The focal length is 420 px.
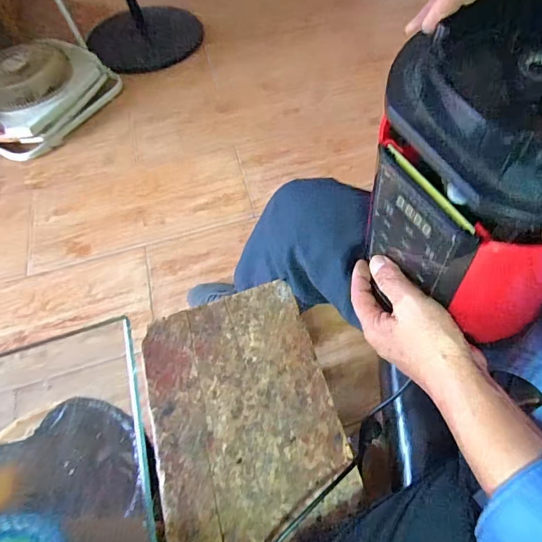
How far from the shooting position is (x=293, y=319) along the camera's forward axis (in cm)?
61.3

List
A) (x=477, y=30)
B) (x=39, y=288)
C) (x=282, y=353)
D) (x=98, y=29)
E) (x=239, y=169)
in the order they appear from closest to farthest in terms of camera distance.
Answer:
(x=477, y=30), (x=282, y=353), (x=39, y=288), (x=239, y=169), (x=98, y=29)

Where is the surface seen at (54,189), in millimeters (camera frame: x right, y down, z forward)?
(-619, -244, 1344)

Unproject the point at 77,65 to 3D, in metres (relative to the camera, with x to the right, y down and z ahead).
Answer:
(-0.634, -0.696, 1.517)

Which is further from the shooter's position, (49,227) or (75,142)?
(75,142)

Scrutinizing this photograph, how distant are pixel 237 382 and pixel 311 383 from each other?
9.8 cm

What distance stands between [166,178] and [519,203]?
122.5cm

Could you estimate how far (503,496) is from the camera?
0.266 m

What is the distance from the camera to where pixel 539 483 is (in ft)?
0.835

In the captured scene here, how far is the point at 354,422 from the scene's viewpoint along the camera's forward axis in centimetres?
87.4

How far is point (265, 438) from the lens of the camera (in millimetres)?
538

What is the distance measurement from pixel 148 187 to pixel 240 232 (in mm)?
339

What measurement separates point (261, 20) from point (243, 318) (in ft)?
4.867

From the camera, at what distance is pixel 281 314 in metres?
0.617

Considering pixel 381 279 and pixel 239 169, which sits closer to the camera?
pixel 381 279

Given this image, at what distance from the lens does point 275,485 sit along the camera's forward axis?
512 mm

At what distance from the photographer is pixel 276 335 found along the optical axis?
0.605m

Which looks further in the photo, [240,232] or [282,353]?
[240,232]

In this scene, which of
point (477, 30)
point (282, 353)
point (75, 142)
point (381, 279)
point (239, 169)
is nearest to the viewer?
point (477, 30)

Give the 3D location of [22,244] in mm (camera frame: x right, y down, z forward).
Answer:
(-653, -75, 1249)

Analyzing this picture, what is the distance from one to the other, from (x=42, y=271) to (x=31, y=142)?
0.469 meters

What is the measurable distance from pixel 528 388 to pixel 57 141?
148.4cm

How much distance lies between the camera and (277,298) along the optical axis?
24.87 inches
